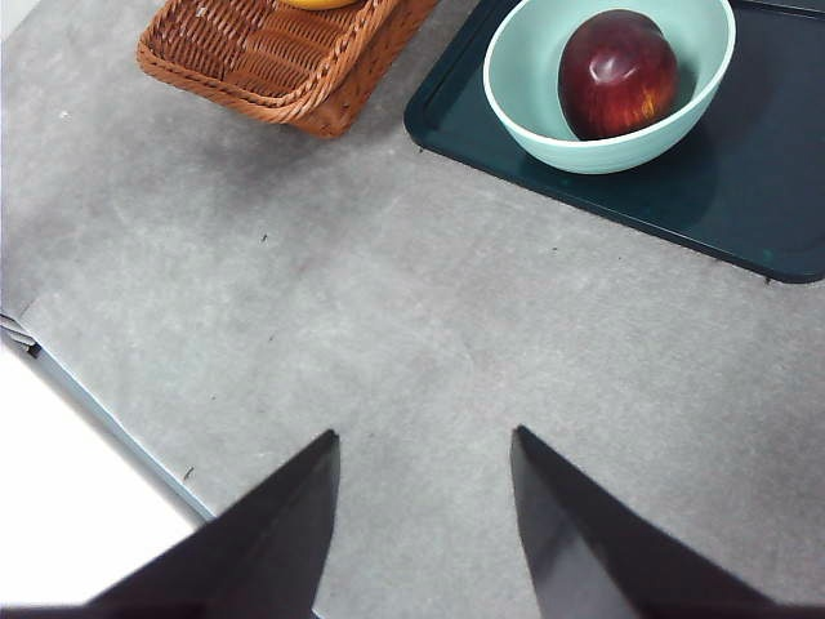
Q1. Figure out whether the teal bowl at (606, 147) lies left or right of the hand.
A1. Right.

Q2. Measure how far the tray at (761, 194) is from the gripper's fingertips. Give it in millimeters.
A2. 257 mm.

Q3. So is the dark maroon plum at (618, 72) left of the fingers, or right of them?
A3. Should be right.

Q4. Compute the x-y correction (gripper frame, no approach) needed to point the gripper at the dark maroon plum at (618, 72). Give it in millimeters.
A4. It's 95 mm to the right and 76 mm up in the gripper's frame.

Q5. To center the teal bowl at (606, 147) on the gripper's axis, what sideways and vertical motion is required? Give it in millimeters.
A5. The sideways and vertical offset from the gripper's axis to the teal bowl at (606, 147) is 85 mm to the right and 44 mm up.

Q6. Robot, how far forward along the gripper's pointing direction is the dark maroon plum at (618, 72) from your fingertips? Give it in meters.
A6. I'd say 0.203 m.

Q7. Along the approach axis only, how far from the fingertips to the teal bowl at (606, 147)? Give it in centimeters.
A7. Still 17.6 cm.

